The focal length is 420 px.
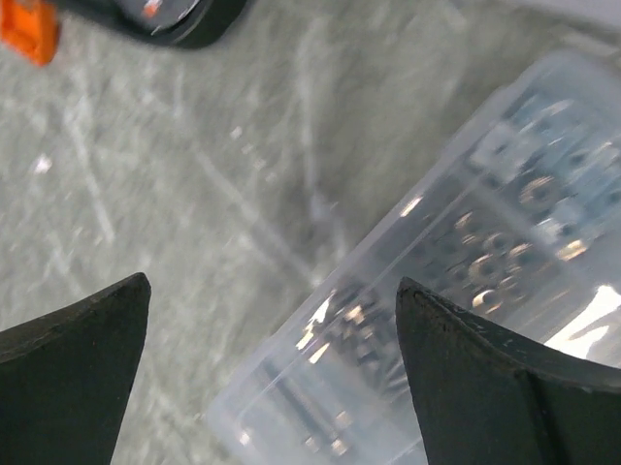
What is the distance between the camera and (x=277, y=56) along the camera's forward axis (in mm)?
203

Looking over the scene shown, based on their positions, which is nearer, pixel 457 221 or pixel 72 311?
pixel 72 311

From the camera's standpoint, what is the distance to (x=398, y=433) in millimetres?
206

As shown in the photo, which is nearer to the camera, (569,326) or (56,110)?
(569,326)

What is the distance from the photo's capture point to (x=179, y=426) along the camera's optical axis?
245mm

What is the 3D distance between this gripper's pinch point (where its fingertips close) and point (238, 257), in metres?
0.077

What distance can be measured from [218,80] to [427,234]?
0.423ft

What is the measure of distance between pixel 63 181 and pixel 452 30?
0.230 m

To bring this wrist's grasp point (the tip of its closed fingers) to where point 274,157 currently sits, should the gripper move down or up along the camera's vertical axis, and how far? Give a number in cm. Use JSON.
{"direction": "up", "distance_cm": 5.6}

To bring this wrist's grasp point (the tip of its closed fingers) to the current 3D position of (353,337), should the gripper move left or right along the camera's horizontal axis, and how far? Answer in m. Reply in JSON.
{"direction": "right", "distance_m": 0.035}

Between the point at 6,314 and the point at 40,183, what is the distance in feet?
0.325

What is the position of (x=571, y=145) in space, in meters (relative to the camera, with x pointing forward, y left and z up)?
(0.172, -0.105, 0.035)

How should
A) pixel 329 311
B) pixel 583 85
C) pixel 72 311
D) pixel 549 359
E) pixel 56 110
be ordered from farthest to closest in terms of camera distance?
pixel 56 110 > pixel 329 311 > pixel 583 85 > pixel 72 311 > pixel 549 359

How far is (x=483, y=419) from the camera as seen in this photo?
0.083 metres

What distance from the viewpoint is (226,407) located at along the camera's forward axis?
0.233 meters

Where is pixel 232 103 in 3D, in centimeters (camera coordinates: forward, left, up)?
(21.2, 4.0, 6.6)

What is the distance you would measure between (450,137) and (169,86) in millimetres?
147

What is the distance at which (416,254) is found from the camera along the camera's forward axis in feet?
0.637

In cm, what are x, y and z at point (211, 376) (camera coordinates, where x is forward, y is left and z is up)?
(23.4, 5.7, -8.2)

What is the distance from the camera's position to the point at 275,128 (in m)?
0.207

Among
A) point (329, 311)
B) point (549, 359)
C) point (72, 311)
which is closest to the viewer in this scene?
point (549, 359)

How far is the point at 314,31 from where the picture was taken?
197 mm

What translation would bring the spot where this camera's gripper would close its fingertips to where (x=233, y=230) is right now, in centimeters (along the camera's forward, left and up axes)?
(7.1, 2.7, 2.0)

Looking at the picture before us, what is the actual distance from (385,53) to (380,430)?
18.0 cm

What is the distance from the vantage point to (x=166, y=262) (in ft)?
0.769

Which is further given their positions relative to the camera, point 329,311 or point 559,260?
point 329,311

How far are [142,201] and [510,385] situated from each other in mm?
213
